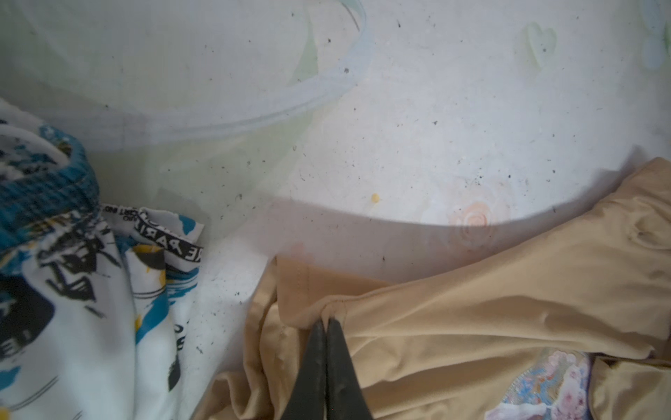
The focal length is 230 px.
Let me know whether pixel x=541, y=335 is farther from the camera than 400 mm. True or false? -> False
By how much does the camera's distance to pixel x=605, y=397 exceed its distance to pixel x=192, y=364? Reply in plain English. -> Around 90 mm deeper.
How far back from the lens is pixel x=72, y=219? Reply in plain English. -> Maybe 88 mm.
